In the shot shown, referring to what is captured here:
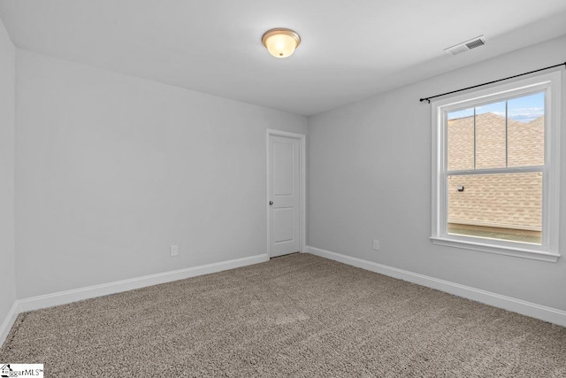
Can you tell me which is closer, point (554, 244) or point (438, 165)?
point (554, 244)

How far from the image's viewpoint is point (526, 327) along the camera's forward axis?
2.29m

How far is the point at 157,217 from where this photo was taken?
11.1 feet

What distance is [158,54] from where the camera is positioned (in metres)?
2.67

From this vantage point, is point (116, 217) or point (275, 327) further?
point (116, 217)

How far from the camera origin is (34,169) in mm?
2637

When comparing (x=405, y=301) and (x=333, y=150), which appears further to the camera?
(x=333, y=150)

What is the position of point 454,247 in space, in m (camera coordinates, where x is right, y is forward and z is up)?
(1.89, 3.05, -0.64)

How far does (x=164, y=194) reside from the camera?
11.2 ft

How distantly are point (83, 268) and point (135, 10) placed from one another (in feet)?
8.25

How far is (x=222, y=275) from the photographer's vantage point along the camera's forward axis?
144 inches

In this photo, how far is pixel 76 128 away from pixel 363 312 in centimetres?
339

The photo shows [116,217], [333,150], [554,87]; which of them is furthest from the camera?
[333,150]

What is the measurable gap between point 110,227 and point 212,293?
133cm

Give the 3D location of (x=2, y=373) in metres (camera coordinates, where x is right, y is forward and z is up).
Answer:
(-1.72, 1.69, -1.13)

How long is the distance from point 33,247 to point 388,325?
3339 mm

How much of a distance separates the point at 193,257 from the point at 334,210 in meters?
2.27

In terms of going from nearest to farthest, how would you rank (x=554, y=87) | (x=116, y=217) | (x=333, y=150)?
1. (x=554, y=87)
2. (x=116, y=217)
3. (x=333, y=150)

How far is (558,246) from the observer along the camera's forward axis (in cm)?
238

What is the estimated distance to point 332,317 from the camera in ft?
8.13

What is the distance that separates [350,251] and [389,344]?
2194mm

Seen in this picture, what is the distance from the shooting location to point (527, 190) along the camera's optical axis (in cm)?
261

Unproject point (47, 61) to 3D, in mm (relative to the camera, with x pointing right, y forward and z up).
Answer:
(-2298, 2693, 1241)
